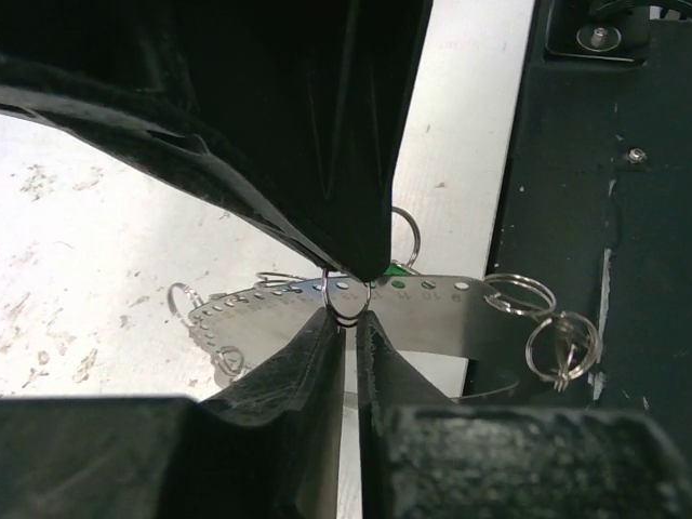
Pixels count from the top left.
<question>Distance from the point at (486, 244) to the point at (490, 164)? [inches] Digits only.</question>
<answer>2.4</answer>
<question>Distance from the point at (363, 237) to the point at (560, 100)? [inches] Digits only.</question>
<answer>10.7</answer>
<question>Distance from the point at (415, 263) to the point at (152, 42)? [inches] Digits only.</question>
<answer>9.4</answer>
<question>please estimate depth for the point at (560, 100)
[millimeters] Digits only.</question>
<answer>325</answer>
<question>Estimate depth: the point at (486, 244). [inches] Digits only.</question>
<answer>11.3</answer>
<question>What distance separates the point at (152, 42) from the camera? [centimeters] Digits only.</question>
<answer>6.4</answer>
